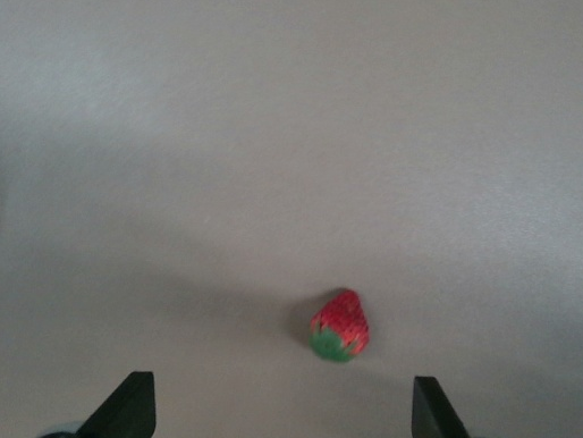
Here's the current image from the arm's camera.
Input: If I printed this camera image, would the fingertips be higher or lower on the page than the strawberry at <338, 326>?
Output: lower
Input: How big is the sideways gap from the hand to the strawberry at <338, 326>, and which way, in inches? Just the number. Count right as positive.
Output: 0.9
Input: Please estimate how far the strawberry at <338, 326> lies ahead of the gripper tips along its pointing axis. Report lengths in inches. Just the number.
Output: 2.1
